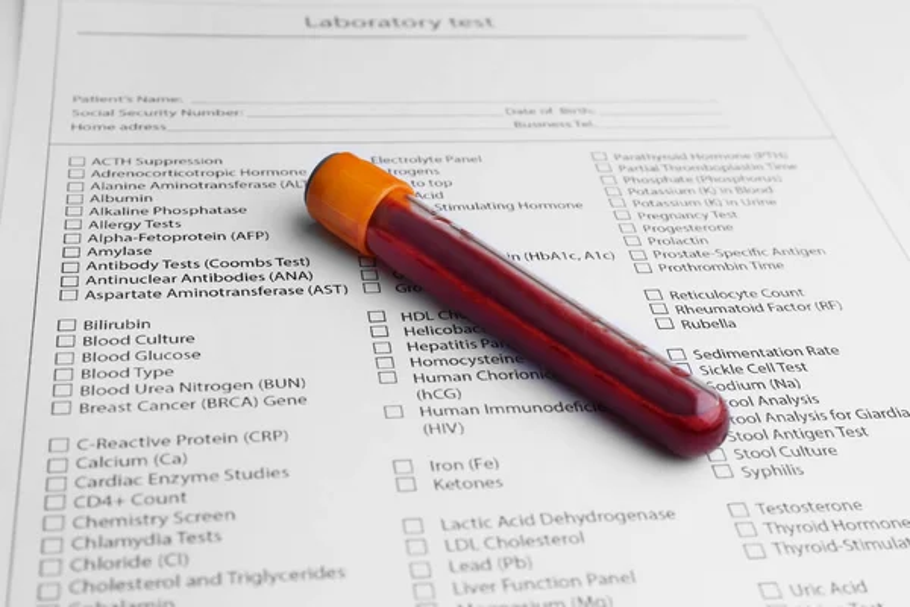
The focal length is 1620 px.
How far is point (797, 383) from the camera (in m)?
0.330
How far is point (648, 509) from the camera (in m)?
0.307
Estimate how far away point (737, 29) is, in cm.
42.3
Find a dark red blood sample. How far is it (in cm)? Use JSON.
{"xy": [549, 328], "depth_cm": 31.9}
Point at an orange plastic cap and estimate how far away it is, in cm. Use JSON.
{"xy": [349, 196], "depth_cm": 33.8}
